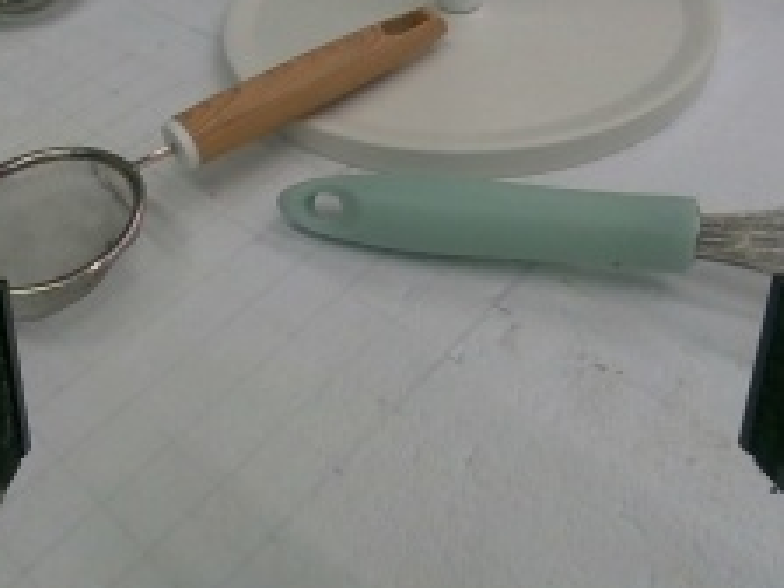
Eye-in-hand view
Q1. If a scanner swept across the photo starting from its right edge, which would it reach first, the mint-green handle or the metal strainer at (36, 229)?
A1. the mint-green handle

Q2. After a vertical flip of this frame, where would the metal strainer appear: left or right?
A2. left

